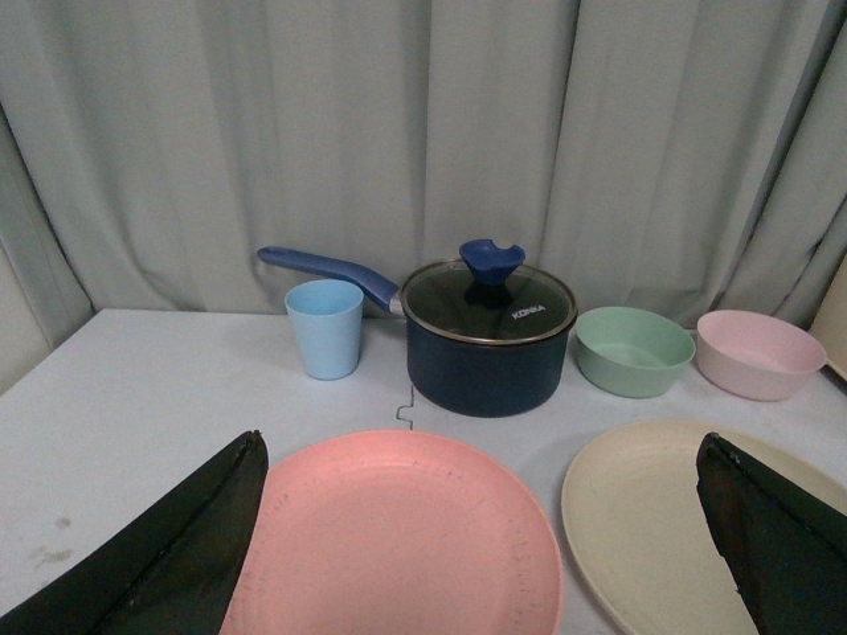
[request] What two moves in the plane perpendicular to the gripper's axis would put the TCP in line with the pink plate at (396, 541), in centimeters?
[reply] 2.8 centimetres to the left and 25.5 centimetres down
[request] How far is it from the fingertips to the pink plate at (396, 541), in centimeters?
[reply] 31.0 centimetres
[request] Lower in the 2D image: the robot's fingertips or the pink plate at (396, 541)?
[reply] the pink plate at (396, 541)
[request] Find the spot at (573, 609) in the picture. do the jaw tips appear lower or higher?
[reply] higher
